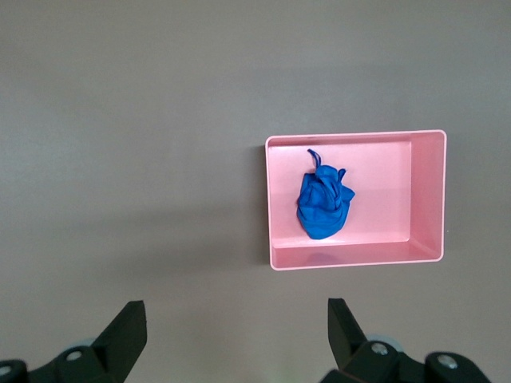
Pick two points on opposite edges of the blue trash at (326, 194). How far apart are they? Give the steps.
Actual size ≈ 15.2 cm
Opposite edges: (318, 239), (332, 167)
Size in pixels = √((332 − 318)² + (239 − 167)²) = 73 px
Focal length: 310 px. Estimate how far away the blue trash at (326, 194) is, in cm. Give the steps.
Distance from the camera = focal length × actual size ÷ size in pixels = 310 × 15.2 ÷ 73 = 64.5 cm
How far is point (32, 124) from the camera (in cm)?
61.4
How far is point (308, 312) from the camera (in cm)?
67.5
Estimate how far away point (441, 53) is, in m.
0.61
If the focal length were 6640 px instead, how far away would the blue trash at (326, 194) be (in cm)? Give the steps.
Distance from the camera = focal length × actual size ÷ size in pixels = 6640 × 15.2 ÷ 73 = 1382.6 cm
